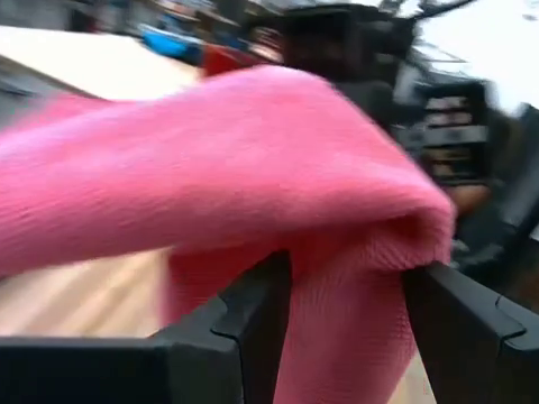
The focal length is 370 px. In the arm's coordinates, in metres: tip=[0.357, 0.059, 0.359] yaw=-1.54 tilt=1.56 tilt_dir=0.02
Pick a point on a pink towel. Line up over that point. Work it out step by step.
Pink towel: at (343, 314)
Where the gripper would land: below the picture
Gap right in the picture ≈ 0.003 m
Gap up in the picture ≈ -0.007 m (measured parallel to the ground, though from here the point appears above the landing spot)
Picture right, in the arm's axes = (cos(yaw), sin(yaw)) = (cos(-1.54), sin(-1.54)) = (0.031, -1.000)
Picture up, in the arm's axes = (-sin(yaw), cos(yaw)) = (1.000, 0.031)
Move = gap right * picture right + gap up * picture up = 0.003 * (0.031, -1.000) + (-0.007) * (1.000, 0.031) = (-0.007, -0.003) m
Target = tip + move = (0.357, 0.059) + (-0.007, -0.003) = (0.350, 0.056) m
Distance to move = sqrt((-0.007)^2 + (-0.003)^2) = 0.008 m
Already lined up (within 0.02 m)? 0.008 < 0.02, so yes
